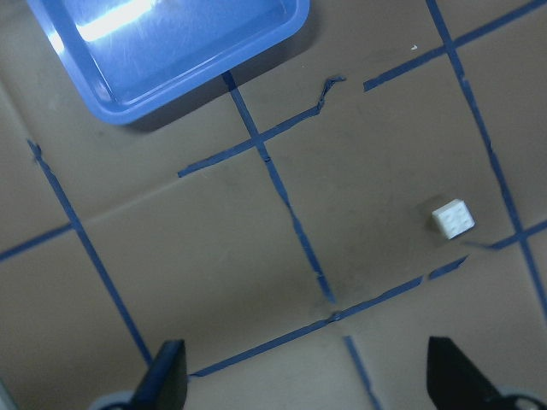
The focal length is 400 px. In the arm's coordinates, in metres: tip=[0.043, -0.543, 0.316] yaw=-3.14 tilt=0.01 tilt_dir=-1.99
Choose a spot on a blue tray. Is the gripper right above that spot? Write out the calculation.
Blue tray: at (132, 55)
Spot straight below the gripper: (284, 226)
Error right in the picture: about -0.168 m
Error up in the picture: about 0.201 m
Picture right, in the arm's axes = (cos(yaw), sin(yaw)) = (cos(-3.14), sin(-3.14)) = (-1.000, -0.002)
Picture up, in the arm's axes = (-sin(yaw), cos(yaw)) = (0.002, -1.000)
Move = error right * picture right + error up * picture up = -0.168 * (-1.000, -0.002) + 0.201 * (0.002, -1.000) = (0.168, -0.201) m
Goal = tip + move = (0.043, -0.543) + (0.168, -0.201) = (0.211, -0.744) m
Length of the move = sqrt(0.168^2 + (-0.201)^2) = 0.262 m
Lined up (within 0.02 m)? 0.262 >= 0.02, so no
